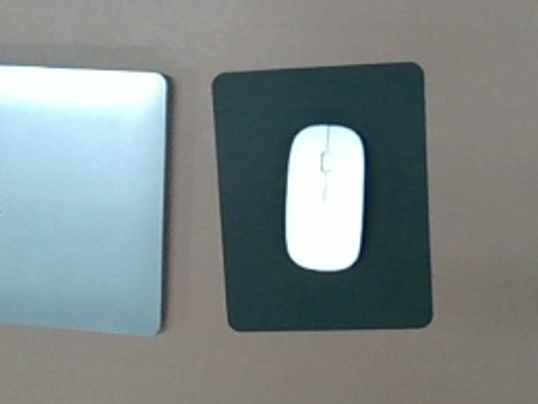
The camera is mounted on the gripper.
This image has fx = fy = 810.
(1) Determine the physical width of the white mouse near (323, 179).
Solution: About 0.059 m
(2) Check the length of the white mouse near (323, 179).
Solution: About 0.112 m
